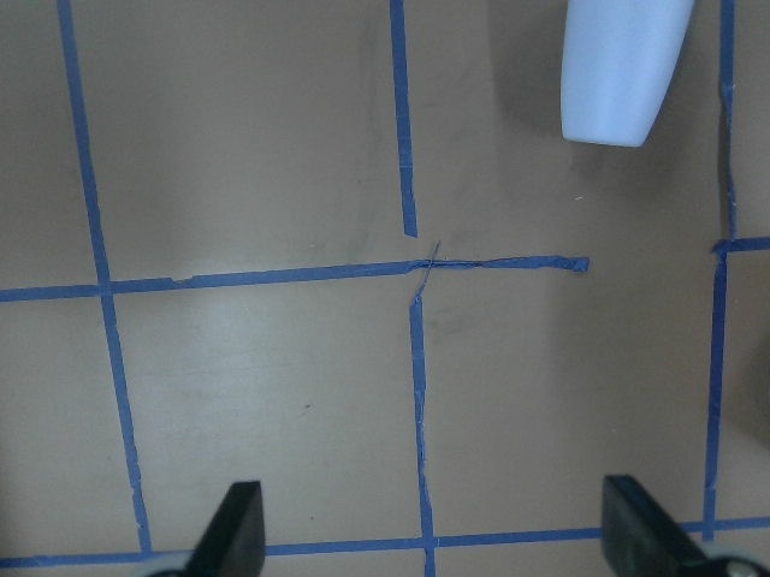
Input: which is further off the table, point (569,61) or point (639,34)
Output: point (639,34)
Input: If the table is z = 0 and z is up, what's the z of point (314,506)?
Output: 0.000 m
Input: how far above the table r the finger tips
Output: 0.282 m
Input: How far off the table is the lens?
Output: 0.430 m
